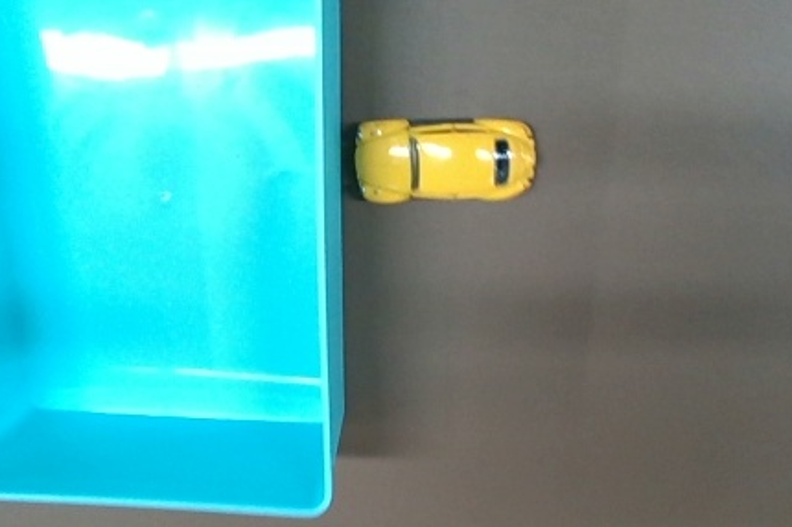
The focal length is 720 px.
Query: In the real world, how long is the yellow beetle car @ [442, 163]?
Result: 10.8 cm
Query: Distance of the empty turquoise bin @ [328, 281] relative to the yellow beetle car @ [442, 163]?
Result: 9.7 cm
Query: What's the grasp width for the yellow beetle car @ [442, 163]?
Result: 4.4 cm
